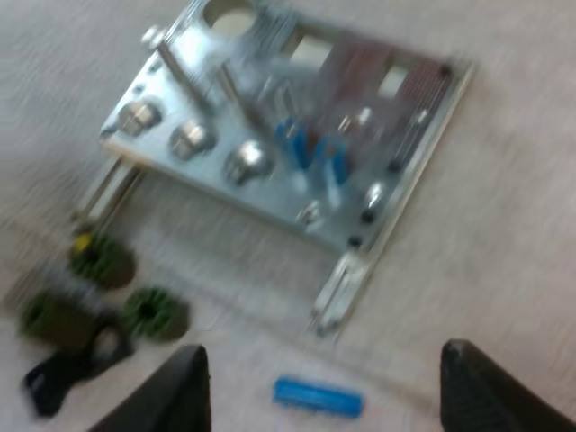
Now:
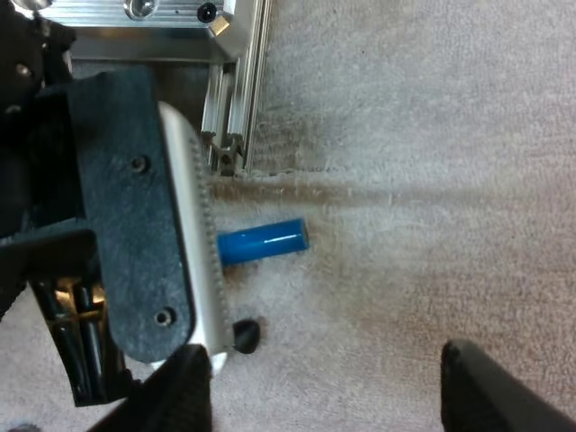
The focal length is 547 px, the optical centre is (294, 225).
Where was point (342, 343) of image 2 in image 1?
out of view
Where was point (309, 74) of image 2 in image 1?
[400, 293]
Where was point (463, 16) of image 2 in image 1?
[522, 302]
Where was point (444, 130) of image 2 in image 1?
hidden
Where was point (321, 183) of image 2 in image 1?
[385, 377]
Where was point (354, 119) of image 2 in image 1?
[422, 340]
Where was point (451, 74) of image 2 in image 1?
[501, 338]
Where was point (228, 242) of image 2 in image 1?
[301, 394]
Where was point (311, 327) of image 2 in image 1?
out of view
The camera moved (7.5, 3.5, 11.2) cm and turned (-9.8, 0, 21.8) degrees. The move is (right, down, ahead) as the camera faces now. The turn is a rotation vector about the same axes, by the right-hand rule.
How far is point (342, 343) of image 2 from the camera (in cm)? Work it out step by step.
In image 1: out of view, so can't triangulate
Depth ≈ 30.1 cm
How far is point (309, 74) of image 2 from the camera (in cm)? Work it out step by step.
In image 1: (400, 293)
Lens distortion: small
Without the rotation = (400, 293) rotated by (9.8, 0, -21.8) degrees = (400, 157)
Parallax in x = 400 − 309 = 91 px
Pixels from centre = 400 − 294 = 106 px
Depth = (focal length × move right − pixels from centre × move ahead) / parallax = (547 × 7.5 − 106 × 11.2) / 91 = (4102.5 − 1187.2) / 91 = 2915.3 / 91 = 32.0 cm
